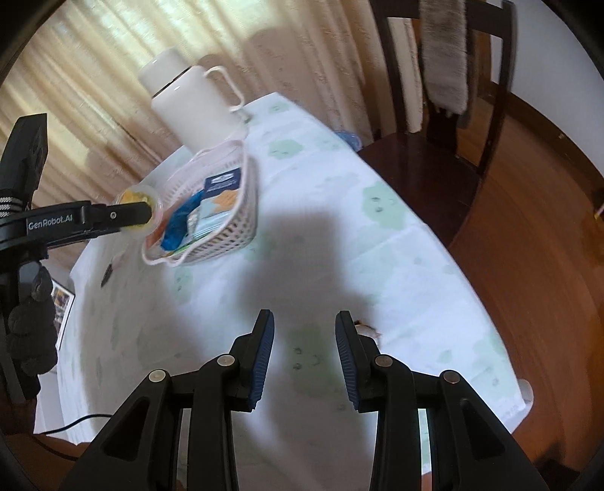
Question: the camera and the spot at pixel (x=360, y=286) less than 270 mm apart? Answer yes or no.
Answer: Yes

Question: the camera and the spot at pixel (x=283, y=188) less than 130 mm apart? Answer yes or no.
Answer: No

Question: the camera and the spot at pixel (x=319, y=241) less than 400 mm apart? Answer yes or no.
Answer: Yes

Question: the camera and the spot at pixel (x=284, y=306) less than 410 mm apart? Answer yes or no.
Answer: Yes

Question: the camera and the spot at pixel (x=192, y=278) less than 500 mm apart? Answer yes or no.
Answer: Yes

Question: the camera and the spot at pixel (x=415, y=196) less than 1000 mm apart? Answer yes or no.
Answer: Yes

